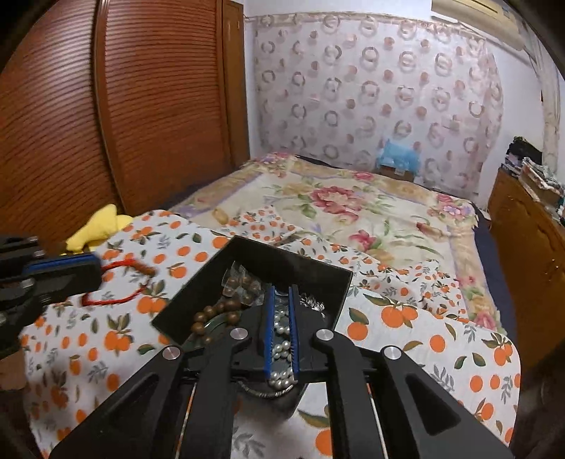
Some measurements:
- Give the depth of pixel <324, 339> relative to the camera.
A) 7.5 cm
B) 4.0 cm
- A)
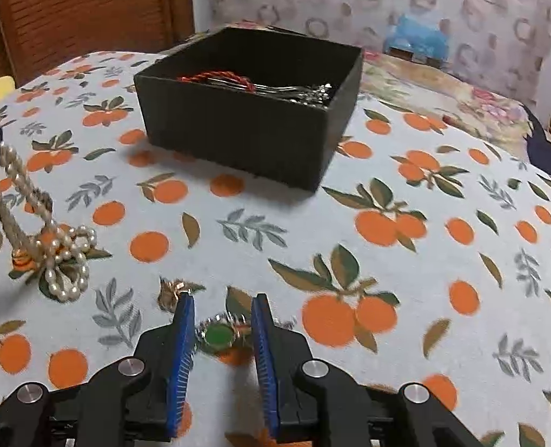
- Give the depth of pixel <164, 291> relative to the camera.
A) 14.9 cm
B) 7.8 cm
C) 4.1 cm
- A)
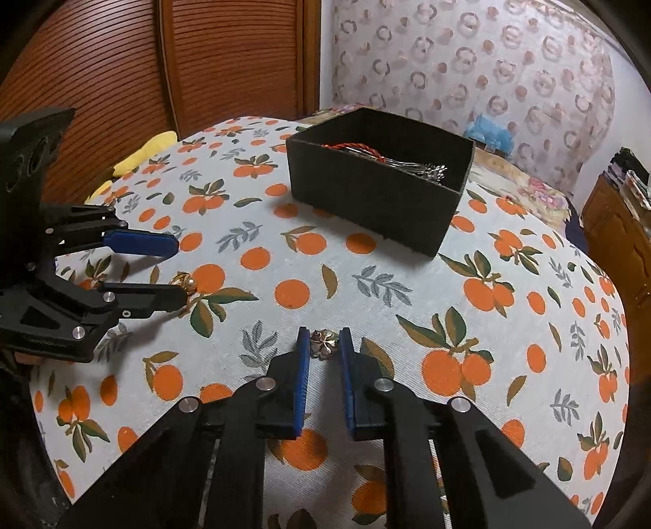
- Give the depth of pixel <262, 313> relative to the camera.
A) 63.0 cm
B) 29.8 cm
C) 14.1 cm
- C)
